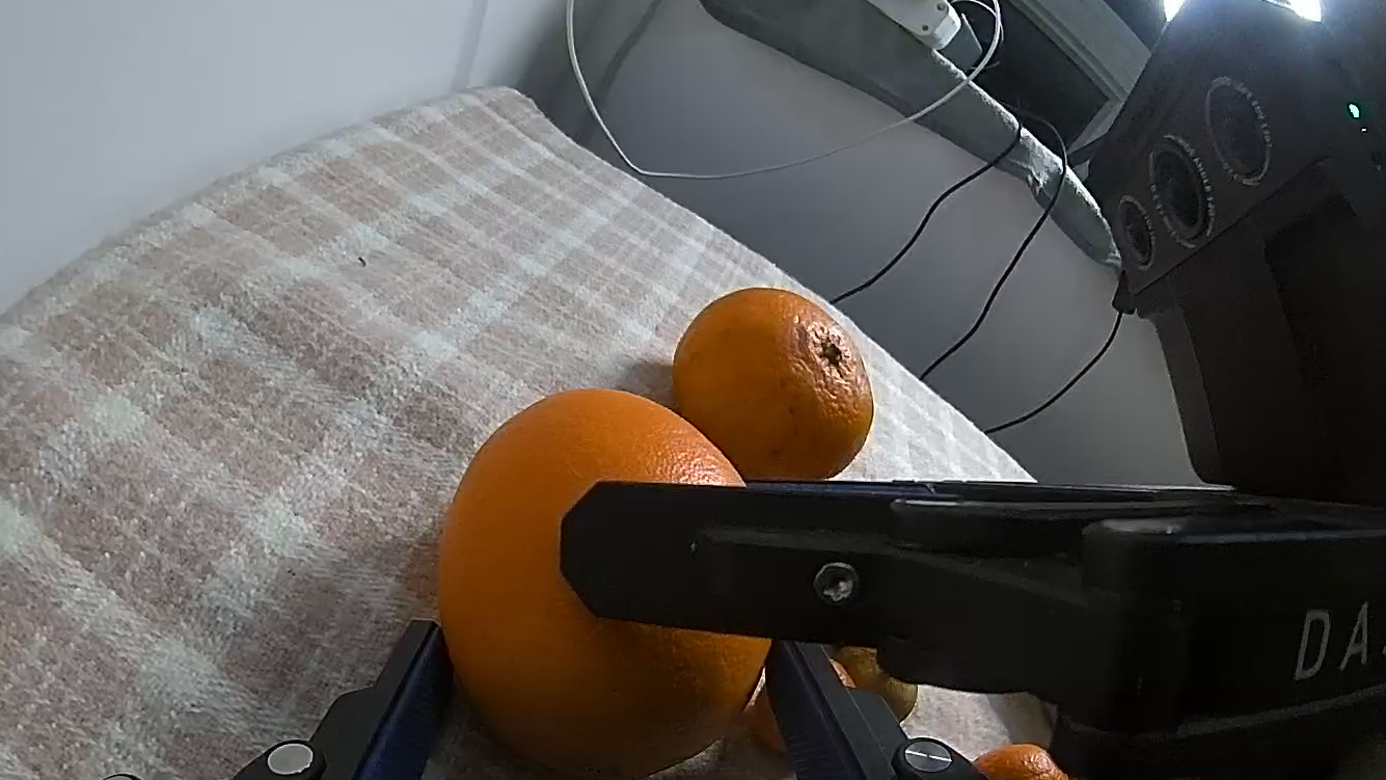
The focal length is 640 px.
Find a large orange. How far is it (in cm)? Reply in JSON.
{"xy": [768, 374], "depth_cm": 19.0}
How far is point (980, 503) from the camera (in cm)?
6.3
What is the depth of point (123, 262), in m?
0.140
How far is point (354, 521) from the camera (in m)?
0.134
